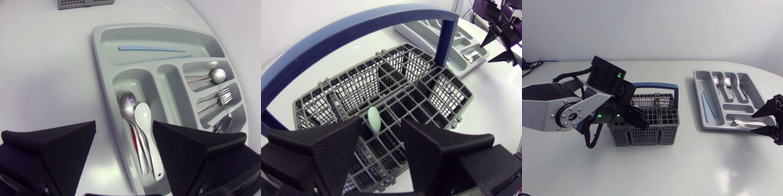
1. am i right that pixel <457, 128> is further from camera than pixel <375, 4>
A. No B. Yes
A. No
2. Does the camera see pixel <479, 56> from a shorter distance than pixel <377, 54>?
A. No B. Yes
A. No
3. Estimate depth: pixel <386, 70>.
A. 18 cm B. 34 cm C. 10 cm D. 5 cm
A. 18 cm
